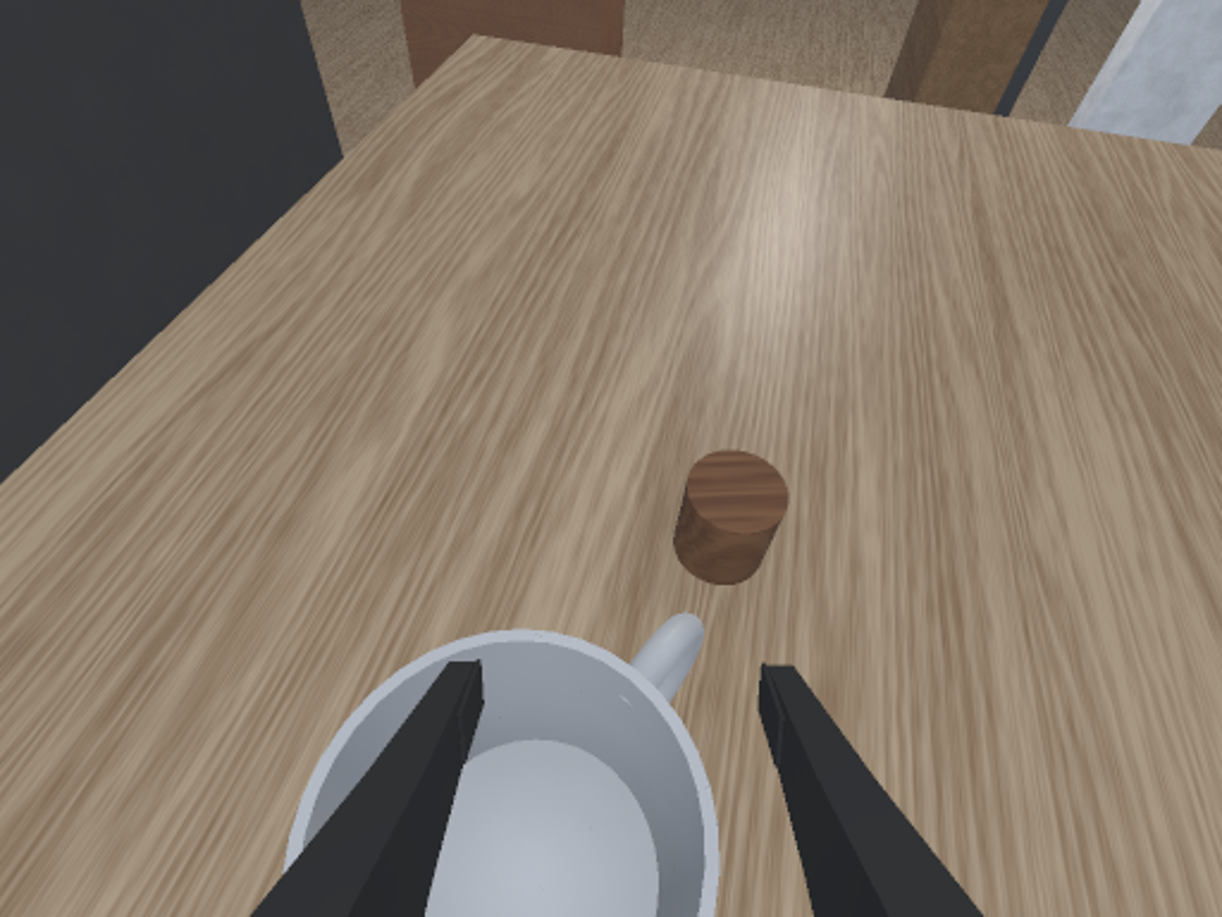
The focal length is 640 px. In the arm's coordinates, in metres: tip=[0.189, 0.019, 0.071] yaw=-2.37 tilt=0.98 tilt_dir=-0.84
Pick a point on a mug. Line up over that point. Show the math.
Mug: at (554, 779)
Going straight down, the gripper lands at: (603, 779)
Error right in the picture ~ -0.017 m
Error up in the picture ~ 0.000 m
Picture right, in the arm's axes = (cos(yaw), sin(yaw)) = (cos(-2.37), sin(-2.37)) = (-0.717, -0.697)
Picture up, in the arm's axes = (-sin(yaw), cos(yaw)) = (0.697, -0.717)
Move = error right * picture right + error up * picture up = -0.017 * (-0.717, -0.697) + 0.000 * (0.697, -0.717) = (0.012, 0.012) m
Goal = tip + move = (0.189, 0.019) + (0.012, 0.012) = (0.201, 0.031) m
Distance to move = sqrt(0.012**2 + 0.012**2) = 0.017 m
Lined up before the move (within 0.02 m)? 0.017 < 0.02, so yes
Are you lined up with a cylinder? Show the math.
Cylinder: at (729, 517)
Going straight down, the gripper lands at: (603, 779)
Error right in the picture ~ 0.044 m
Error up in the picture ~ 0.084 m
Picture right, in the arm's axes = (cos(yaw), sin(yaw)) = (cos(-2.37), sin(-2.37)) = (-0.717, -0.697)
Picture up, in the arm's axes = (-sin(yaw), cos(yaw)) = (0.697, -0.717)
Move = error right * picture right + error up * picture up = 0.044 * (-0.717, -0.697) + 0.084 * (0.697, -0.717) = (0.027, -0.091) m
Goal = tip + move = (0.189, 0.019) + (0.027, -0.091) = (0.216, -0.072) m
Distance to move = sqrt(0.027**2 + (-0.091)**2) = 0.095 m
Lined up (within 0.02 m)? 0.095 >= 0.02, so no
